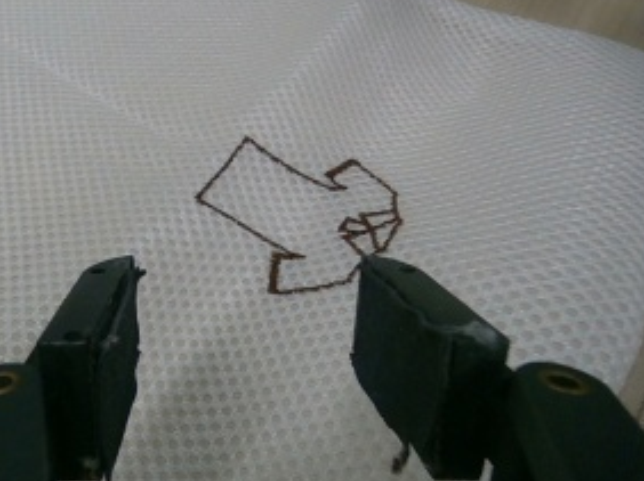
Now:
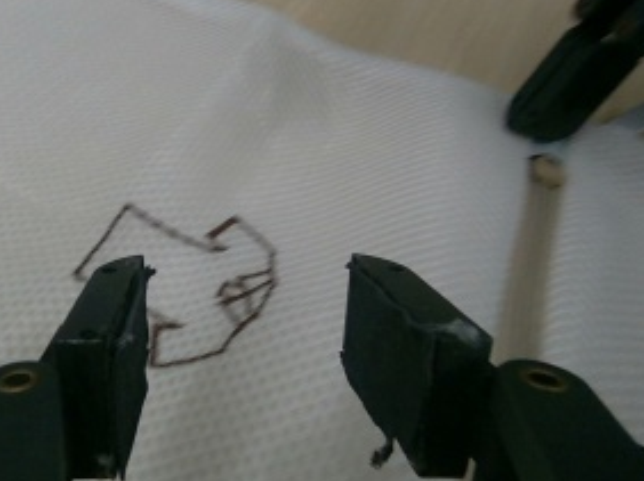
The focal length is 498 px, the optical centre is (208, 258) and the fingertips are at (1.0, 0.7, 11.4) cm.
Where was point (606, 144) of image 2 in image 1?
out of view
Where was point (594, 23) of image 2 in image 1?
out of view
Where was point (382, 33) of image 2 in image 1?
out of view
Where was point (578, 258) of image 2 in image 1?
out of view
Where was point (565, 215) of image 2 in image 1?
out of view
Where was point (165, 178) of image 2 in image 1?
[285, 116]
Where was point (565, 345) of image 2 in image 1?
out of view
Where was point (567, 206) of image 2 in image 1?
out of view
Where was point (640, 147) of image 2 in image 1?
out of view
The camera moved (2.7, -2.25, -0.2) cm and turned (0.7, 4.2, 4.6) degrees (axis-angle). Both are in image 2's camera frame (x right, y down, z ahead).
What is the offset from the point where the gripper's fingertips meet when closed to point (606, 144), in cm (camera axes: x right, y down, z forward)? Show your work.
In image 1: out of view, so can't triangulate
Depth ≈ 19.6 cm
Right of the camera ≈ 15.9 cm
Down from the camera ≈ -4.5 cm
Offset = (right, down, depth) - fingertips = (15.9, -4.5, 19.6) - (1.0, 0.7, 11.4) = (14.9, -5.2, 8.2) cm
Between the fingers? no
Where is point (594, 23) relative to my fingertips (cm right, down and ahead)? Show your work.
In image 1: out of view, so can't triangulate
Depth ≈ 18.6 cm
Right of the camera ≈ 14.6 cm
Down from the camera ≈ -8.9 cm
Offset = (right, down, depth) - fingertips = (14.6, -8.9, 18.6) - (1.0, 0.7, 11.4) = (13.6, -9.6, 7.2) cm
Between the fingers? no
